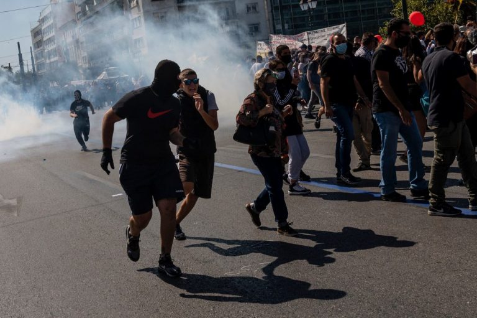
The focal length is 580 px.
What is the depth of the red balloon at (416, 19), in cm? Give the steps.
Edges: (408, 18), (424, 18)
Physical size: about 30.0 cm
Size in pixels = 424 - 408 = 16 px
Depth = focal length * physical size / size in pixels = 580 * 30.0 / 16 = 1087.5 cm
